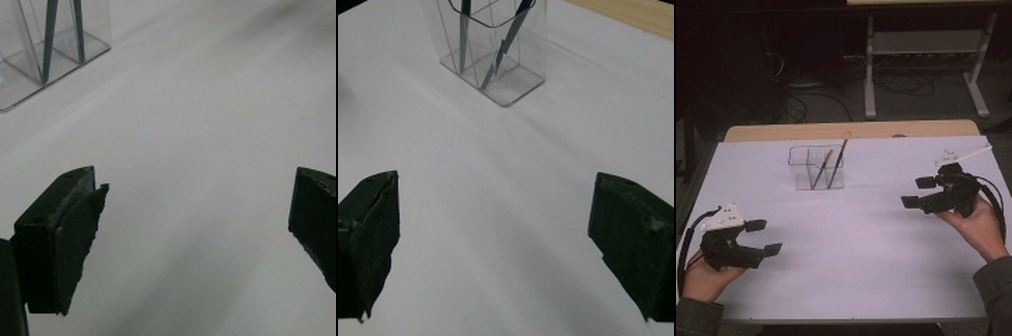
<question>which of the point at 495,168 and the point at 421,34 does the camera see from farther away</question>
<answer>The point at 421,34.</answer>
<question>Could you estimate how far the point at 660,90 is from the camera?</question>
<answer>30.4 centimeters.</answer>
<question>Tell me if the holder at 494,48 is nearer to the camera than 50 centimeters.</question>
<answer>Yes.</answer>
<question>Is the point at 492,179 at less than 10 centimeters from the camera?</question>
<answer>No.</answer>
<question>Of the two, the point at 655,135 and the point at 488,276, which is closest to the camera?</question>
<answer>The point at 488,276.</answer>
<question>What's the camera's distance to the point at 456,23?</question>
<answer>27.6 centimeters.</answer>
